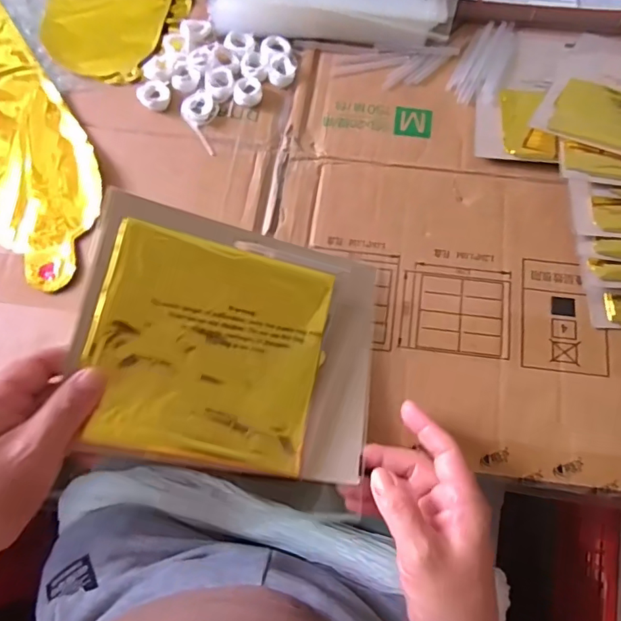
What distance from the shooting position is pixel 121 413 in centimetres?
30.3

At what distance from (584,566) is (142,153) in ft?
2.265

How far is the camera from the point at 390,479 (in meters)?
0.299

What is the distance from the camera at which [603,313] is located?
0.361m

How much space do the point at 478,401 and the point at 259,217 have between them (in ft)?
0.755

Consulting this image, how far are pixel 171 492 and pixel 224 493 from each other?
0.056 metres

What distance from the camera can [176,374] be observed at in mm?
318

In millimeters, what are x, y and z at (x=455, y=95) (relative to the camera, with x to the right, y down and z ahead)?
(136, -198, 445)

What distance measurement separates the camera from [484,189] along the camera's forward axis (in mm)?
407

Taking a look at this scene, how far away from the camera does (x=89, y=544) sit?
1.584 feet

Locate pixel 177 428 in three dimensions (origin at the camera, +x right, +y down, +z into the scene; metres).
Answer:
(-0.082, 0.074, 0.312)

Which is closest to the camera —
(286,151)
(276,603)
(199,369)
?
(199,369)

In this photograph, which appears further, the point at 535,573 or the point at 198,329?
the point at 535,573

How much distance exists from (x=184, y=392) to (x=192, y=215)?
156mm

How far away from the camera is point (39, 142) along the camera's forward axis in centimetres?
44.7

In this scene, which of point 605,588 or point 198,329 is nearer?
point 198,329

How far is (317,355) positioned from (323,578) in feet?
0.754

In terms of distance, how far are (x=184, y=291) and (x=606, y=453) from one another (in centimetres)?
31.4

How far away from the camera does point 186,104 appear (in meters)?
0.456

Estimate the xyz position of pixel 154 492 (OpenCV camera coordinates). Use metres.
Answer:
(-0.166, 0.197, 0.535)

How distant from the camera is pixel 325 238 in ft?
1.321

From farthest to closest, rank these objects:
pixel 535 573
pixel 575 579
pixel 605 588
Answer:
1. pixel 535 573
2. pixel 575 579
3. pixel 605 588

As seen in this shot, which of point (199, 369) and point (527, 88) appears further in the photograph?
point (527, 88)
